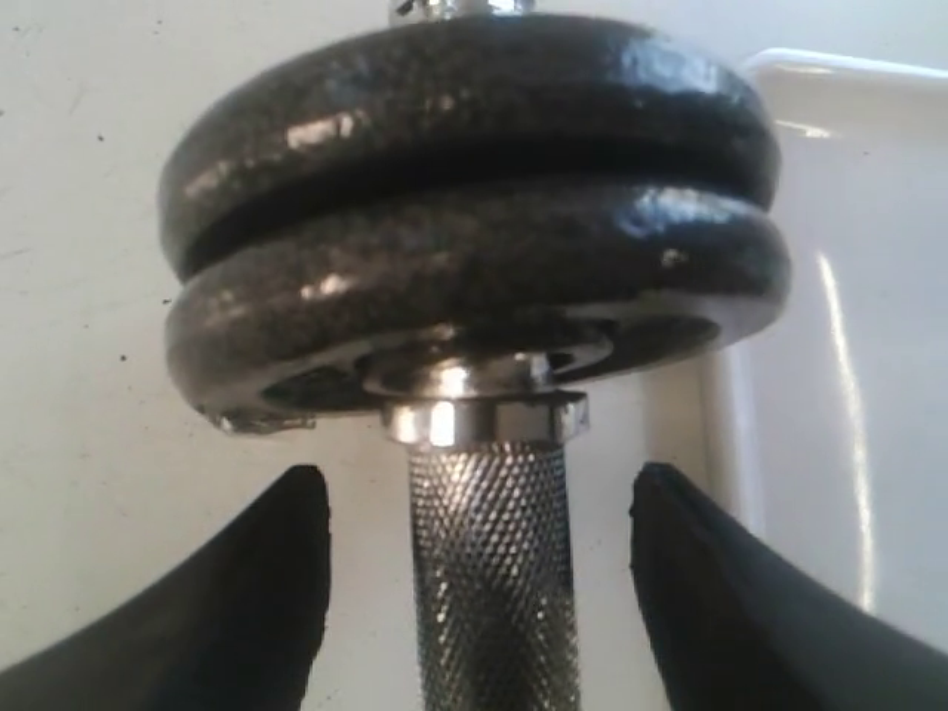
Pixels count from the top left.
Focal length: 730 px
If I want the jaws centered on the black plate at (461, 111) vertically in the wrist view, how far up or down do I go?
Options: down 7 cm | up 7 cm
up 7 cm
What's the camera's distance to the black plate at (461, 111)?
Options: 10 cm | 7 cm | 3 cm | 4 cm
7 cm
